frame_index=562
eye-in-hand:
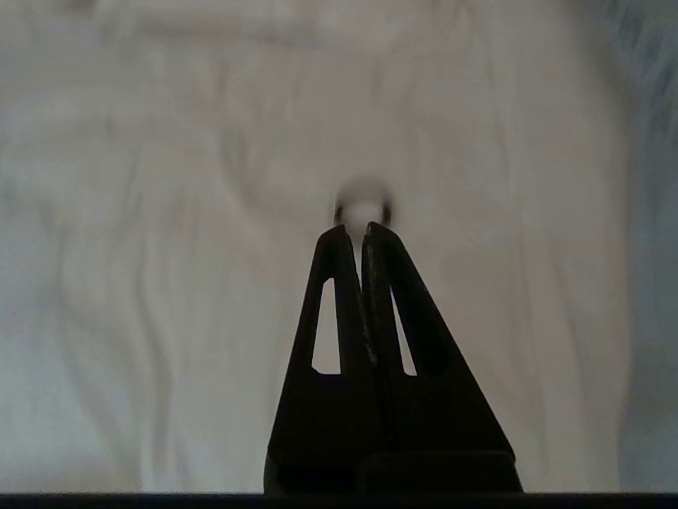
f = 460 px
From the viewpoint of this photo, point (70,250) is 446 mm away.
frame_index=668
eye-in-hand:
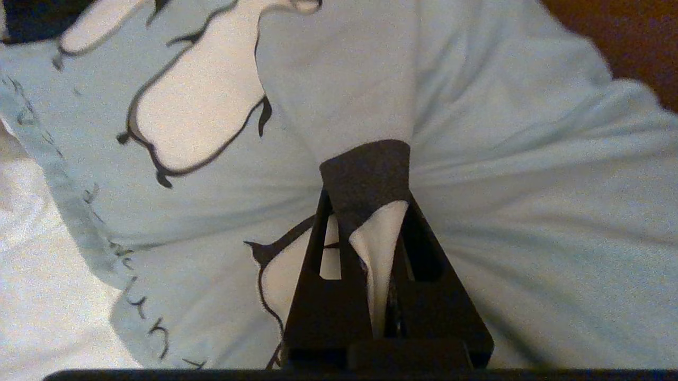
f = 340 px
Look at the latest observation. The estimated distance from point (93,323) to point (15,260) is 122 mm.
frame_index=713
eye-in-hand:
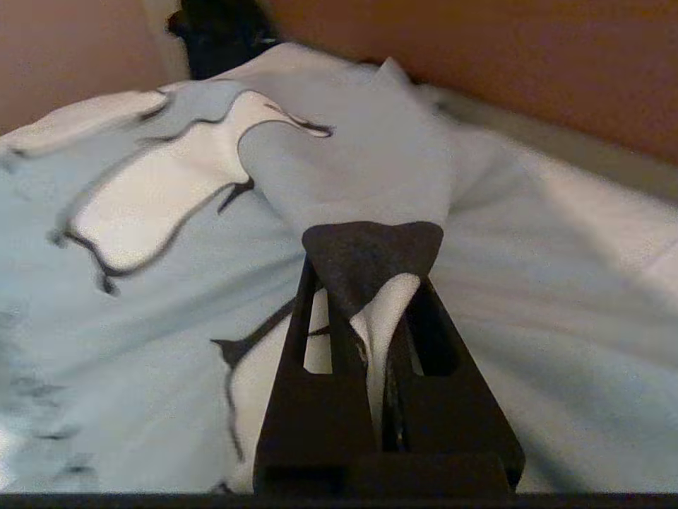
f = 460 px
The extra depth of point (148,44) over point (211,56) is 298 mm.
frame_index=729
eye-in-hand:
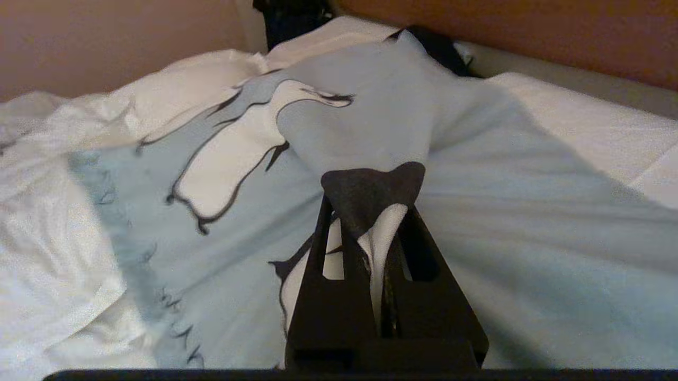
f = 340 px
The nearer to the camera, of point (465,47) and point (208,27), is point (465,47).
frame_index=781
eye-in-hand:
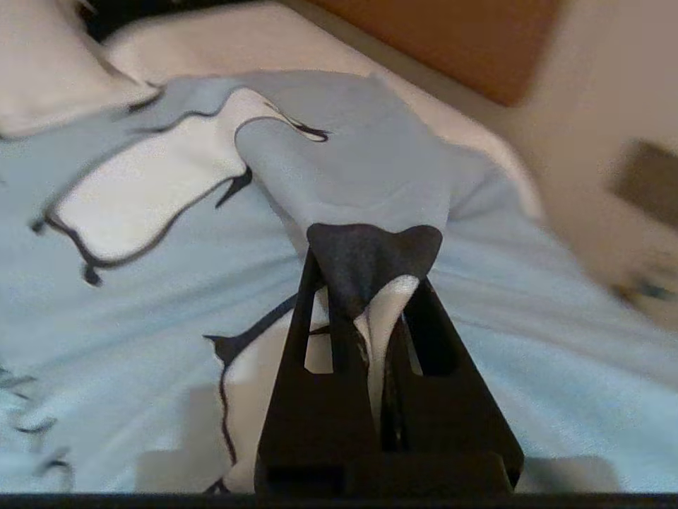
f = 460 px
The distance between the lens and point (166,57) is 904 mm.
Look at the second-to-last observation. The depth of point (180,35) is 1737 mm.
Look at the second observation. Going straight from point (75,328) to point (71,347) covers 16 mm.
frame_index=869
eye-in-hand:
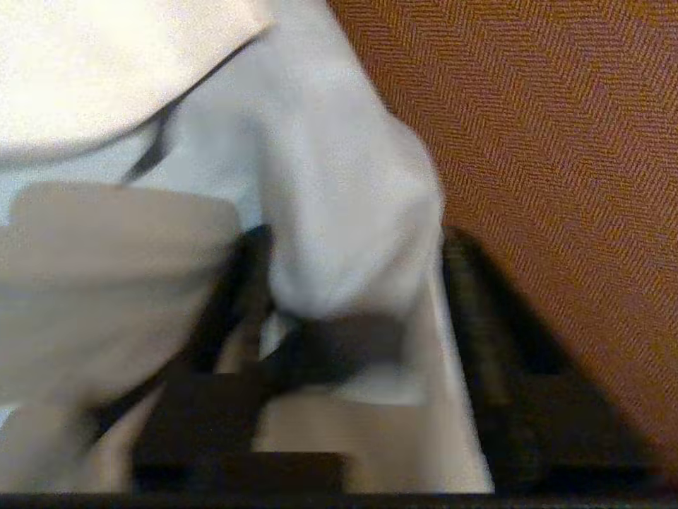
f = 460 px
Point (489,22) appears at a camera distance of 247 mm.
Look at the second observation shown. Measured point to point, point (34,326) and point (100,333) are 62 mm apart.
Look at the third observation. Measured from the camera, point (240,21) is 1450 mm away.
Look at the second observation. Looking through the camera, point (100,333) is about 306 mm away.
